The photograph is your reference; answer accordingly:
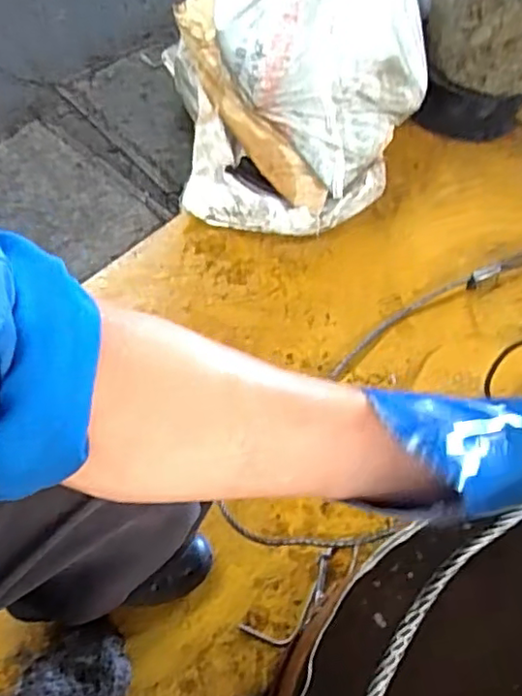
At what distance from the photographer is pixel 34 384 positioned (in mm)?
274

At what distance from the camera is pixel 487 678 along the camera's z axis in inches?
18.02

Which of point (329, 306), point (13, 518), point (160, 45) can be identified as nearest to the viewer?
point (13, 518)

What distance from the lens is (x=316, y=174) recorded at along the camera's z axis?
1.163m

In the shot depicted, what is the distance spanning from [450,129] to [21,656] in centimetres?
126.5

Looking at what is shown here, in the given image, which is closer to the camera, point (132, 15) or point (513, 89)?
point (513, 89)

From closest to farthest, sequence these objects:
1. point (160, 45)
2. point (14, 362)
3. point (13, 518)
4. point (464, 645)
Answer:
point (14, 362) < point (13, 518) < point (464, 645) < point (160, 45)

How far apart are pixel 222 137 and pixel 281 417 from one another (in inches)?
36.77

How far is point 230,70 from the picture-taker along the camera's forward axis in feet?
3.679

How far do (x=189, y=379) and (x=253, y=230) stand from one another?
85.3 centimetres

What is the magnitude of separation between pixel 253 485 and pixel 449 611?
0.265 meters

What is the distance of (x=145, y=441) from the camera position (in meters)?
0.324

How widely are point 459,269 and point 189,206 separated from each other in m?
0.504

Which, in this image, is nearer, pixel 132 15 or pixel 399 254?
pixel 399 254

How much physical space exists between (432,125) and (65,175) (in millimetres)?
757

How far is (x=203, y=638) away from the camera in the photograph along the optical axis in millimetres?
793

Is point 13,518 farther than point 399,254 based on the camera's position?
No

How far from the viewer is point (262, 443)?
0.335m

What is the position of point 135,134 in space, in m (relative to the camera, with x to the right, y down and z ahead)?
(-0.254, -0.412, 1.287)

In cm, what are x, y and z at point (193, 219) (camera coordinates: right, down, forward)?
(-12.7, -22.3, 116.0)

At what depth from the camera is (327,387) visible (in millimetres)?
357

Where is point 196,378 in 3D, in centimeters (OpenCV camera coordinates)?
(-3.5, 1.9, 32.7)

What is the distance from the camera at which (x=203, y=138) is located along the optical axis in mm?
1174
